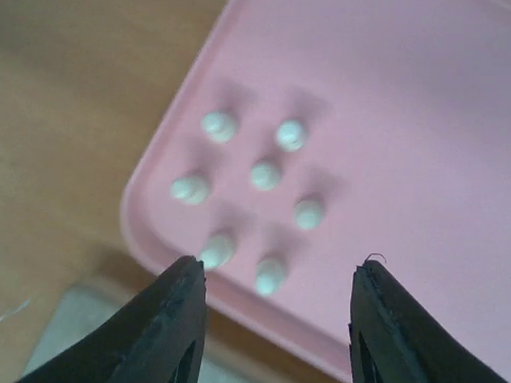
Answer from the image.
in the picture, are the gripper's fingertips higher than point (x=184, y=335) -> yes
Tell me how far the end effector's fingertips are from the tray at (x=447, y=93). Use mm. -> 169mm
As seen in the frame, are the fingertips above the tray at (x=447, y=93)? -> no
